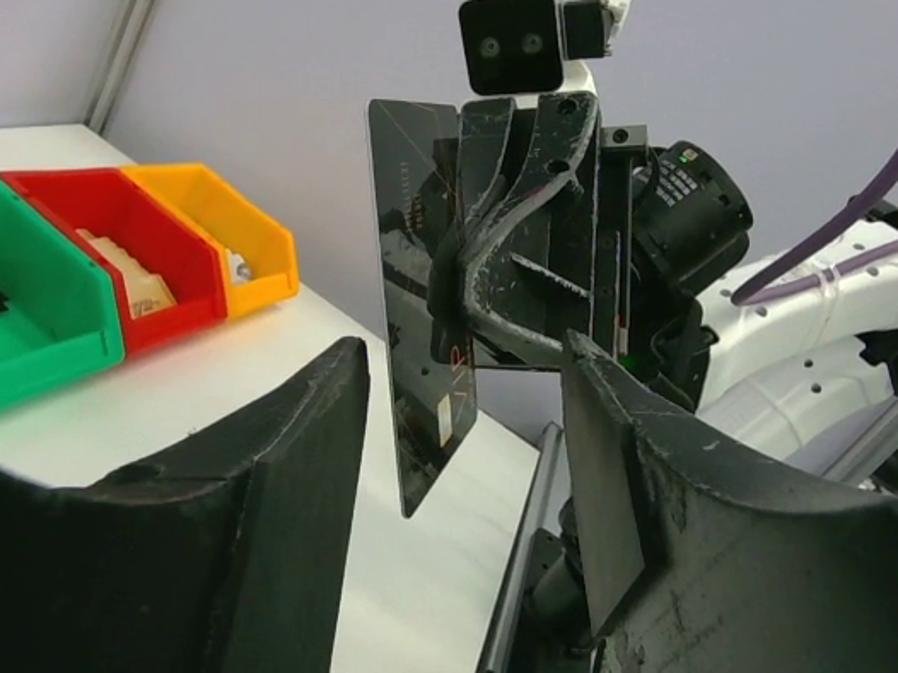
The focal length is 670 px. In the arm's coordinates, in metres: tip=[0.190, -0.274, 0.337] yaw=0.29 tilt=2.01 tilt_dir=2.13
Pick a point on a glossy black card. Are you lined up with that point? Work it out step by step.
Glossy black card: pixel (424, 357)
Spot straight below the gripper: (423, 412)
Gap right in the picture ~ -0.004 m
Gap up in the picture ~ 0.010 m
Picture right, in the arm's axes = (cos(yaw), sin(yaw)) = (cos(0.29), sin(0.29)) = (0.958, 0.286)
Picture up, in the arm's axes = (-sin(yaw), cos(yaw)) = (-0.286, 0.958)
Move = gap right * picture right + gap up * picture up = -0.004 * (0.958, 0.286) + 0.010 * (-0.286, 0.958) = (-0.007, 0.008) m
Goal = tip + move = (0.190, -0.274) + (-0.007, 0.008) = (0.183, -0.266) m
Length of the move = sqrt((-0.007)**2 + 0.008**2) = 0.011 m
Lined up (within 0.02 m)? 0.011 < 0.02, so yes
